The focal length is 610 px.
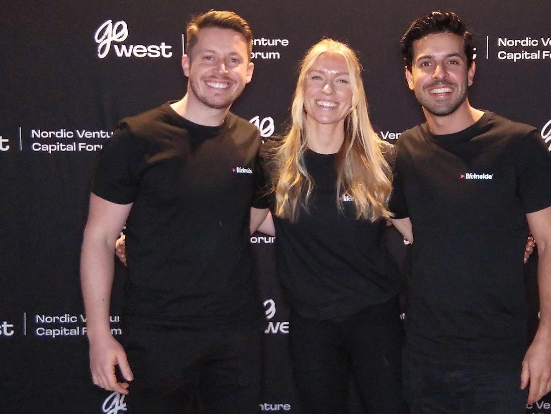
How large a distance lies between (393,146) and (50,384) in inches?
69.8

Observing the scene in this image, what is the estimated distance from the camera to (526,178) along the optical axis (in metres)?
1.79

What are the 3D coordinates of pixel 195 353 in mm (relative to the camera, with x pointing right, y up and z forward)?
(-245, -461, 1982)

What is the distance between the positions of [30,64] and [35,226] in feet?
2.21

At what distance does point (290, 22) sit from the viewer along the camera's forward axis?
2507mm

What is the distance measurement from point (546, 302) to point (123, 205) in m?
1.37

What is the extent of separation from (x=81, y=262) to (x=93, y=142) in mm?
666

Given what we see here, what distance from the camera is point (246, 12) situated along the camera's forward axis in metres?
2.52

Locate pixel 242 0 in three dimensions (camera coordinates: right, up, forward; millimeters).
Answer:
(-135, 856, 2515)

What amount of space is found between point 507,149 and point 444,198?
0.82 feet

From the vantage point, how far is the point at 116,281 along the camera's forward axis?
273 cm

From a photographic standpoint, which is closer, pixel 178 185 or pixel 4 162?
pixel 178 185

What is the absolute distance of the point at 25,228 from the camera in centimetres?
268

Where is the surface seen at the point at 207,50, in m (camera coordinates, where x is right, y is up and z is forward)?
(-0.22, 0.51, 2.00)

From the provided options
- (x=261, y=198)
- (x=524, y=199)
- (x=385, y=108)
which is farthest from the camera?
(x=385, y=108)

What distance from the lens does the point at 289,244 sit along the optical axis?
196cm

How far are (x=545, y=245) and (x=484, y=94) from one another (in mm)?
880

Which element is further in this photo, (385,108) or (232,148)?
(385,108)

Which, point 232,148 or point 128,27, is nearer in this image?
point 232,148

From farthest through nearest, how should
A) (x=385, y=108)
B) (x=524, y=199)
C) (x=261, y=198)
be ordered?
(x=385, y=108)
(x=261, y=198)
(x=524, y=199)

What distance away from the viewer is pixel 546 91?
2.42m

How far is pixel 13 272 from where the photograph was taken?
270cm

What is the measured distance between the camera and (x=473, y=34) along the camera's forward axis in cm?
241
